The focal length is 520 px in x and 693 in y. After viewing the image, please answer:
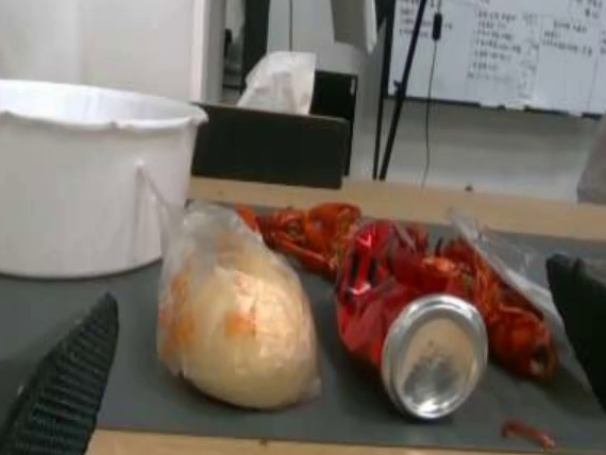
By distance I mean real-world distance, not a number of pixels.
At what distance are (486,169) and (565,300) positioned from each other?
2.972 metres

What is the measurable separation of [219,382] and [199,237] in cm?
5.8

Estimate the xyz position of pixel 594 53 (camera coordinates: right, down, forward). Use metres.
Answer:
(1.472, -0.657, 2.666)

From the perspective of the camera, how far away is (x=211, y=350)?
0.236 metres

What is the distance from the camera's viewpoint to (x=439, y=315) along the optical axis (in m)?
0.246

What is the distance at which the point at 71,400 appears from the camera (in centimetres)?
9.5

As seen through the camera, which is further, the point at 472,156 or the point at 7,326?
the point at 472,156

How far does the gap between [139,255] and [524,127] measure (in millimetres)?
2844

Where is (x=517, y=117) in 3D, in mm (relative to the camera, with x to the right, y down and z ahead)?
(1158, -445, 2847)

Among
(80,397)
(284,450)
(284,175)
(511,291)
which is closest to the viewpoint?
(80,397)

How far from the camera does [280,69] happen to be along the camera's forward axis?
75.1 cm

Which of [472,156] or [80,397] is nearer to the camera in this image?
[80,397]

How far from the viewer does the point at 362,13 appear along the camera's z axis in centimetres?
134.2

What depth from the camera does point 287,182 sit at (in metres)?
0.734

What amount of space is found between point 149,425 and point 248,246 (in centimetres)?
8.1

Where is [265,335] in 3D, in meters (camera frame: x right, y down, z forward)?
(-0.018, 0.038, 0.240)

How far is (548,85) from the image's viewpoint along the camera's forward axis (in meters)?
2.679

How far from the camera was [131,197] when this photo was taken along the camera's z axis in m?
0.363

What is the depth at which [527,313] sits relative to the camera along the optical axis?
33.4 centimetres

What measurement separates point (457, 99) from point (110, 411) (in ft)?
8.636

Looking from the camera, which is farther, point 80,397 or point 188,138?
point 188,138

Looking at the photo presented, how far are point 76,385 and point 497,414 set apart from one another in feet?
0.771

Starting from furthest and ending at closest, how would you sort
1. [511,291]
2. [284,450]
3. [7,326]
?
1. [511,291]
2. [7,326]
3. [284,450]
